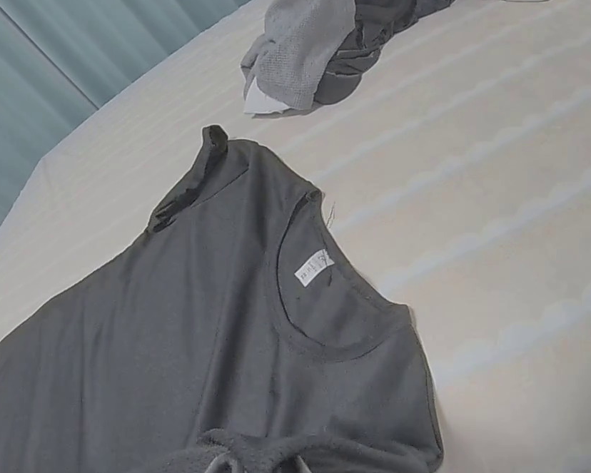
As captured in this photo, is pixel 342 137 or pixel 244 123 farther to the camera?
pixel 244 123

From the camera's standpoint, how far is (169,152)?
0.625 meters

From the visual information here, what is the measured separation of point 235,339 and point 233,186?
20.0cm

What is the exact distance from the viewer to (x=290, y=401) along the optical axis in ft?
0.772

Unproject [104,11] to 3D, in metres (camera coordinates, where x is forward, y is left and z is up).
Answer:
(1.278, 0.762, 0.956)

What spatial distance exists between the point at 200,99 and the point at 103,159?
31.8cm

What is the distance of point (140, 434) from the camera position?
10.56 inches

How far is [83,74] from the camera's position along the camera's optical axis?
142.3 cm

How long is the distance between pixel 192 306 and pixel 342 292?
15.0cm

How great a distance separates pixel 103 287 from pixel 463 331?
422 mm

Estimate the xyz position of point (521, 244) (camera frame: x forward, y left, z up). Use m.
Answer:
(0.235, -0.154, -0.004)

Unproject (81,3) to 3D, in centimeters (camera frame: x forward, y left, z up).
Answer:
(123.0, 84.9, 98.8)

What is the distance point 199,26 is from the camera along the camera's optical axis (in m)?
1.415

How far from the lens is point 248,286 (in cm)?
32.3

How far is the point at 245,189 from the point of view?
40.2 cm

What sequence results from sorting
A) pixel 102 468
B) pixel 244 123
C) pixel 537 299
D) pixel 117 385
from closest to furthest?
pixel 537 299 → pixel 102 468 → pixel 117 385 → pixel 244 123

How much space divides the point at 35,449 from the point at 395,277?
42.2 centimetres

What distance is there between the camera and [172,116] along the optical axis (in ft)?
2.477

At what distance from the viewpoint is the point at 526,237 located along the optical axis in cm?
23.6

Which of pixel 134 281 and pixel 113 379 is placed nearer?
pixel 113 379

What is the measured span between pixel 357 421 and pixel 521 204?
0.626 feet

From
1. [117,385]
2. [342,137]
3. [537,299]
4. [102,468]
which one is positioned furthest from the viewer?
[342,137]

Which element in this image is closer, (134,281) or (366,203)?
(366,203)
